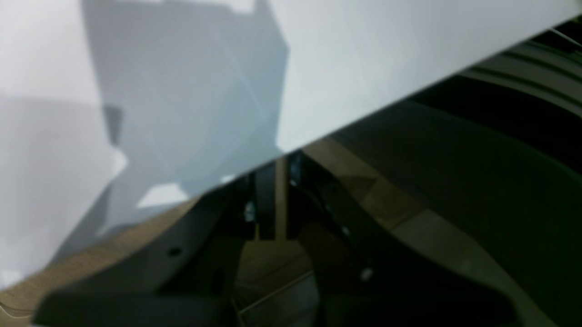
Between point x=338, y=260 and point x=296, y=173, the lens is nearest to point x=338, y=260.
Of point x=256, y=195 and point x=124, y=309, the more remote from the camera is point x=256, y=195.
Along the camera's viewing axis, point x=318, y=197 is 7.7 cm out.
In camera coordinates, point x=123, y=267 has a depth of 5.2 cm.
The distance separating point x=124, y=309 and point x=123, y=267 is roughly 1.9 cm.
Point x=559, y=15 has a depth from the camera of 8.7 cm.
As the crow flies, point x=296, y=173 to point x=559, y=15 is 11.0 cm.
